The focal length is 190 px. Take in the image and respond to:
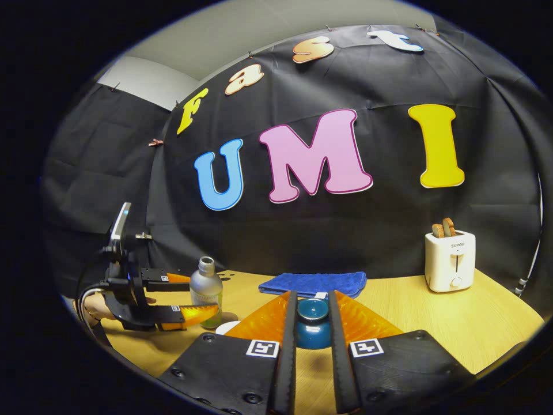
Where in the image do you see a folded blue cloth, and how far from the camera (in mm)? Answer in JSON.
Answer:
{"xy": [314, 283], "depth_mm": 603}

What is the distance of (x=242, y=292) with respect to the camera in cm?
64.9

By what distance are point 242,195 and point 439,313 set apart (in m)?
0.856

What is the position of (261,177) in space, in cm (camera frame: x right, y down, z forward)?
(-6.4, -14.0, 77.2)

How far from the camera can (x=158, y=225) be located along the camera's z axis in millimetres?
1081

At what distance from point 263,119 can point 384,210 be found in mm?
668

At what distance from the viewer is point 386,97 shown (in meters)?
0.450

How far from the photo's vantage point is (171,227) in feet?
3.696

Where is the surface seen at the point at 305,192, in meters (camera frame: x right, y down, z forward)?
(0.103, -0.061, 0.671)

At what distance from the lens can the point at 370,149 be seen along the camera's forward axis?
1.693 feet

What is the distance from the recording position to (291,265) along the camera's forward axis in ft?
2.462

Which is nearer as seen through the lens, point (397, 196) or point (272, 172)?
point (397, 196)

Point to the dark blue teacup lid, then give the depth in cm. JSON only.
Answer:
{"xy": [314, 308], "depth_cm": 10.6}

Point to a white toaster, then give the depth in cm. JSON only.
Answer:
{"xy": [450, 260], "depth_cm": 27.0}

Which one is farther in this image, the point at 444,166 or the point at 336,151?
the point at 336,151

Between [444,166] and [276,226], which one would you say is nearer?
[444,166]

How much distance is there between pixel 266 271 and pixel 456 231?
2.585 feet

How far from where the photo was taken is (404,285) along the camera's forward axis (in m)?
0.433

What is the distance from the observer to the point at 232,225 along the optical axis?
2.906 ft

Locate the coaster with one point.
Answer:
(227,327)

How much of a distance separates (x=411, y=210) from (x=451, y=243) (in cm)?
21.5
